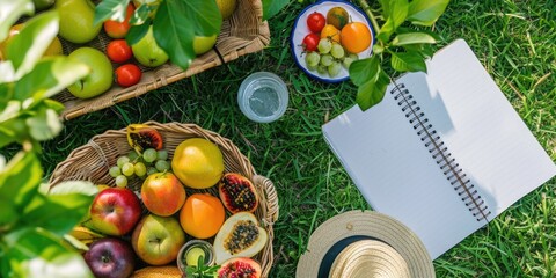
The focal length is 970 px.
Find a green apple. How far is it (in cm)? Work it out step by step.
Location: (158, 239)
Edge pixels: (131, 243), (184, 234)
Size in the image = sqrt((184 - 131)^2 + (243 - 234)^2) = 54 px
Actual size: about 7.2 cm
Distance = focal length * actual size / size in the image = 970 * 7.2 / 54 = 129.3 cm
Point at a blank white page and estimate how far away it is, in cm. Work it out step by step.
Location: (400, 170)
Edge pixels: (351, 108), (453, 244)
Size in the image = sqrt((453 - 351)^2 + (244 - 108)^2) = 170 px
Actual size: about 26.4 cm
Distance = focal length * actual size / size in the image = 970 * 26.4 / 170 = 150.6 cm
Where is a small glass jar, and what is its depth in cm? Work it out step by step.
Location: (263, 96)
Edge pixels: (249, 75), (277, 118)
Size in the image = sqrt((277 - 249)^2 + (118 - 75)^2) = 51 px
Actual size: about 7.8 cm
Distance = focal length * actual size / size in the image = 970 * 7.8 / 51 = 148.4 cm
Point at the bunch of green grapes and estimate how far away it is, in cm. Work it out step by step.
Location: (139, 166)
Edge pixels: (110, 175), (167, 156)
Size in the image = sqrt((167 - 110)^2 + (175 - 156)^2) = 60 px
Actual size: about 8.3 cm
Distance = focal length * actual size / size in the image = 970 * 8.3 / 60 = 134.2 cm
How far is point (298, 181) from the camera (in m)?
1.494
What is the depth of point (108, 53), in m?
1.362
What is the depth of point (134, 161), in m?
1.351
